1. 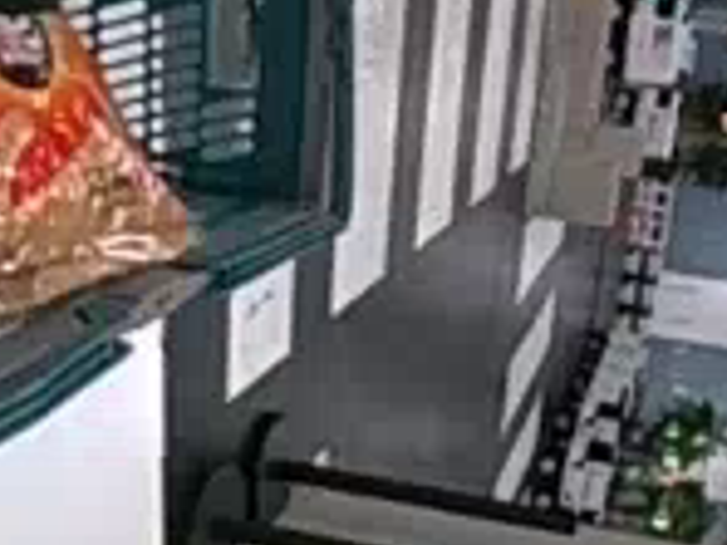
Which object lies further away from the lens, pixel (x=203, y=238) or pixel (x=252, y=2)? pixel (x=252, y=2)
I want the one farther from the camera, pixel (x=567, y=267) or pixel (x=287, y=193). pixel (x=567, y=267)
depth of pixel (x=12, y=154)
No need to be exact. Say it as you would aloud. three hundred five millimetres
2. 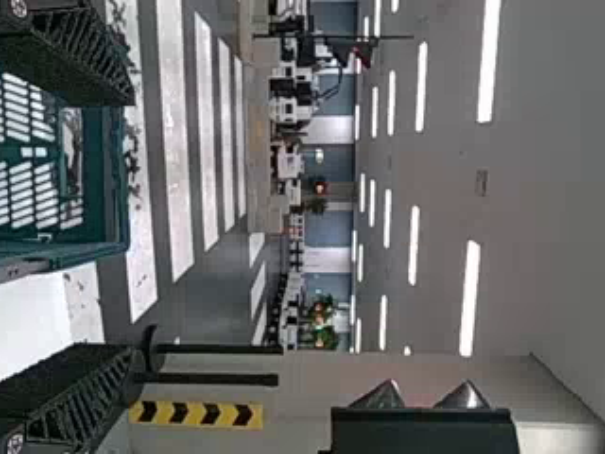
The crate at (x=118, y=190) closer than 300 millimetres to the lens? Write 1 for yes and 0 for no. 0
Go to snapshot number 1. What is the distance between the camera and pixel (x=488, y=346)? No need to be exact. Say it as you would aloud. six thousand two hundred forty-nine millimetres
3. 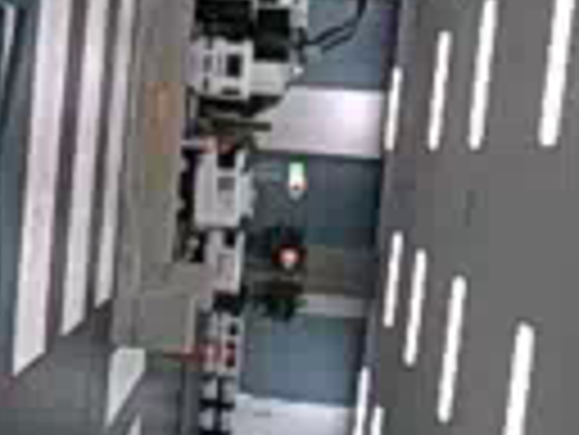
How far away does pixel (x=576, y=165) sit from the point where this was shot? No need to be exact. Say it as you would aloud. six thousand eighty-one millimetres
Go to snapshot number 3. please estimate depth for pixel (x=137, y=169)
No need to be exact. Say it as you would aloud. six thousand eight hundred forty-eight millimetres
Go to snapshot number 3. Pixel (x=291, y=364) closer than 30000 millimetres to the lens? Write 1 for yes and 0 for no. 1
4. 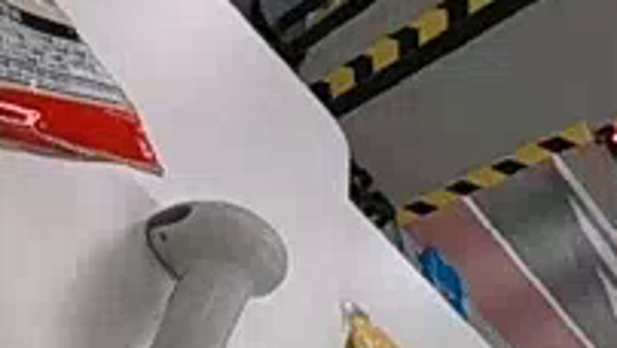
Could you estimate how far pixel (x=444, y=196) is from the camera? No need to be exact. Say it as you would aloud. two thousand seven hundred thirty-six millimetres
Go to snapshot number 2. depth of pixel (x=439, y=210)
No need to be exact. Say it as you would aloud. five thousand three hundred eighteen millimetres
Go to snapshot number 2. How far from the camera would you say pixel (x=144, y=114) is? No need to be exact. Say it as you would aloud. two thousand five hundred eighty-eight millimetres
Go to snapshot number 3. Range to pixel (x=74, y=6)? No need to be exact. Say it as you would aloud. four thousand six hundred nine millimetres
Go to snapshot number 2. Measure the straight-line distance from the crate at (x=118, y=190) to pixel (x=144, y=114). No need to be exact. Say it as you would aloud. two thousand four hundred forty-three millimetres
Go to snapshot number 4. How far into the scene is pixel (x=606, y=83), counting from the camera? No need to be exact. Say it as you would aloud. two thousand four hundred two millimetres
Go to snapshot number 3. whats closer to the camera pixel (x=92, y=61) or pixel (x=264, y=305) pixel (x=92, y=61)
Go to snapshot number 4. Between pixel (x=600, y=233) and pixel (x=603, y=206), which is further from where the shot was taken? pixel (x=603, y=206)
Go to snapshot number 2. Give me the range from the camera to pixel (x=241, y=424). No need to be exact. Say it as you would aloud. two thousand three hundred fifty-two millimetres
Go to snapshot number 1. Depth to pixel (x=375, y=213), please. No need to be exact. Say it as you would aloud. three thousand six hundred thirty-nine millimetres
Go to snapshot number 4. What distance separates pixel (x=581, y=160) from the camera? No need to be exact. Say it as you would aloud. eight thousand eight hundred fifty-three millimetres
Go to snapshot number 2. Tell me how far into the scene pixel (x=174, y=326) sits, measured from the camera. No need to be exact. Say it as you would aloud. three thousand one hundred ninety-four millimetres
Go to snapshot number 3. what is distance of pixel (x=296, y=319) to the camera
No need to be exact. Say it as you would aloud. fourteen thousand four hundred sixteen millimetres
